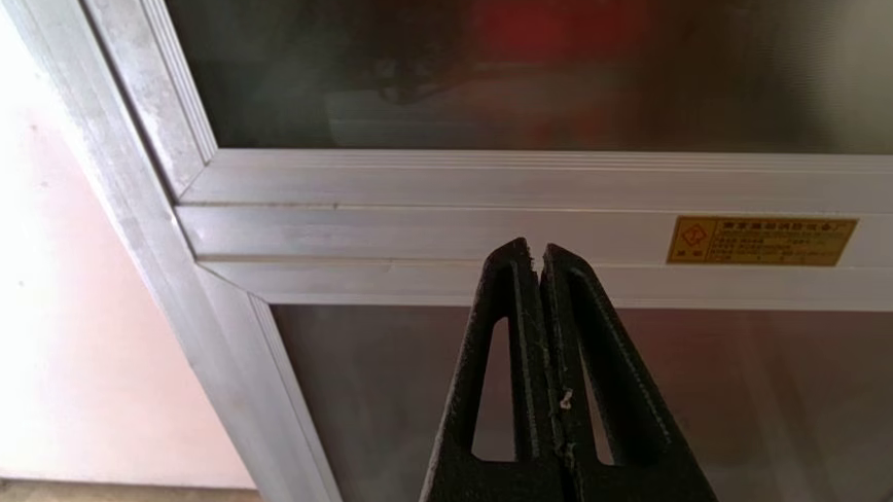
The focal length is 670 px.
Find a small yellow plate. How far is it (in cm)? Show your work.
Position in the image: (761, 241)
Edge pixels: (671, 239), (849, 242)
Apparent span = sqrt((849 - 671)^2 + (242 - 239)^2) = 178 px
Actual span ≈ 9.3 cm
Distance = focal length * actual span / apparent span = 670 * 9.3 / 178 = 35.0 cm
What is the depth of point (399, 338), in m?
0.42
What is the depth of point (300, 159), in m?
0.33
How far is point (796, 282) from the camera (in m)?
0.37
